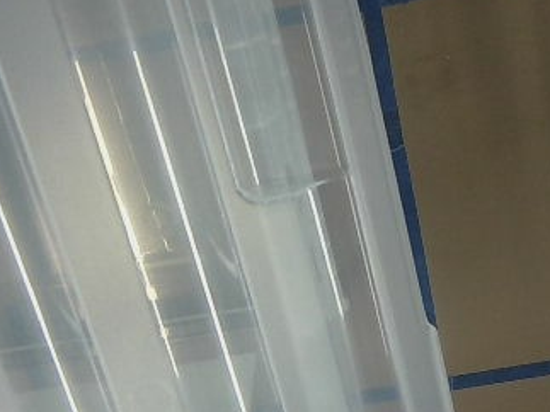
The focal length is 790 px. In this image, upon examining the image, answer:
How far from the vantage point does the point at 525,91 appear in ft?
1.385

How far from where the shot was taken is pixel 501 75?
0.421 m

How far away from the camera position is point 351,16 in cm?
26.1

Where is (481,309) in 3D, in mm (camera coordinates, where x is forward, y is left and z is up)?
(469, -124, -63)

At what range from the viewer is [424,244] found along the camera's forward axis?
0.460m

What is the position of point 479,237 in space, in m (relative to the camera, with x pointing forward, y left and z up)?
(0.454, -0.120, -0.019)

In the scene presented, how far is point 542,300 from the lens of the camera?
0.462m

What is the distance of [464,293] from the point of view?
0.467 meters

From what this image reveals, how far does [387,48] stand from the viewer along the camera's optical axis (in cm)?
42.6

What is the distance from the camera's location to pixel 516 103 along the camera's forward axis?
425 mm

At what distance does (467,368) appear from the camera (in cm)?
48.3
